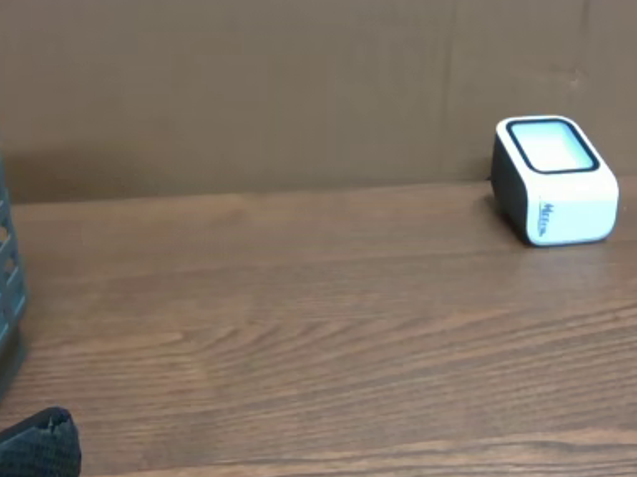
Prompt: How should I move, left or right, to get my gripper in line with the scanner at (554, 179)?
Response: right

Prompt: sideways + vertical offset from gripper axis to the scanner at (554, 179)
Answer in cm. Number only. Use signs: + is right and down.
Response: [18, 9]

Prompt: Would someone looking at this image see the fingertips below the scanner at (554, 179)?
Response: yes

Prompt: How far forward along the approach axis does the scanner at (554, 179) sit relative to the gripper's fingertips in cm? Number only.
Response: 40

